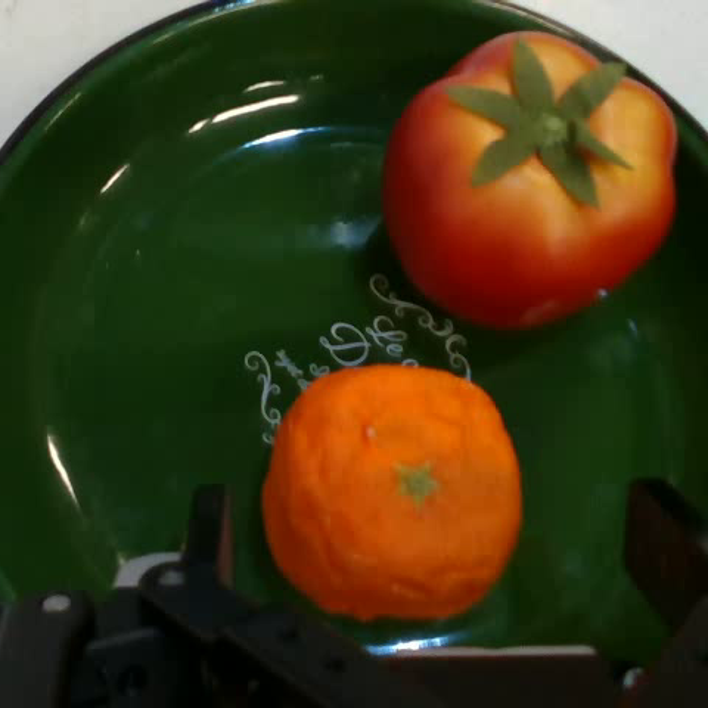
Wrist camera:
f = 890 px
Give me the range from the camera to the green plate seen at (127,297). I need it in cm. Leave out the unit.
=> 26.3
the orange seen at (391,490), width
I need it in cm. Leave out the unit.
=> 6.0
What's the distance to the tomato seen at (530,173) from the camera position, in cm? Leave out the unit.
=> 20.9
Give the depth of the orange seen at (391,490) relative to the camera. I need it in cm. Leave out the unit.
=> 19.6
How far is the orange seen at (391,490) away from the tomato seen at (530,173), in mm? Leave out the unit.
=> 81
